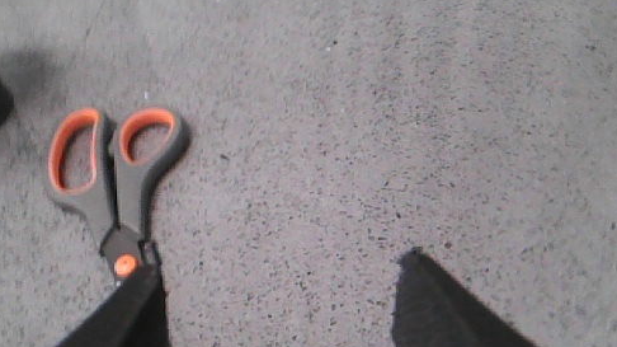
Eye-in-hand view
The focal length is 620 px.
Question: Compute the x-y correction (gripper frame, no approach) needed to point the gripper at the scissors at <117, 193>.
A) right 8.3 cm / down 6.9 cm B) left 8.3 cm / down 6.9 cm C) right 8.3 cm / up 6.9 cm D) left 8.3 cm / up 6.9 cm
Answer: B

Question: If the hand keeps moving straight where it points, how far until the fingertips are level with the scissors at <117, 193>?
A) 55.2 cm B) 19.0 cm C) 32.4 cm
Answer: B

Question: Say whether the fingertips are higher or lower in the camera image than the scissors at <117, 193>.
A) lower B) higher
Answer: A

